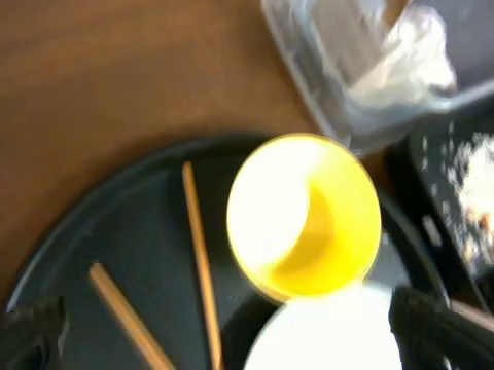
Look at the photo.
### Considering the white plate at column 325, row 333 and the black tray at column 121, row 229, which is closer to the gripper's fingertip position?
black tray

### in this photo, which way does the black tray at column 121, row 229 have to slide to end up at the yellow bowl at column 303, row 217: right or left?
right

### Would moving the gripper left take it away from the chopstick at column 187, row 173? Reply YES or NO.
NO

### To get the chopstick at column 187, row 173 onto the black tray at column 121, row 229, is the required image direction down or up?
down

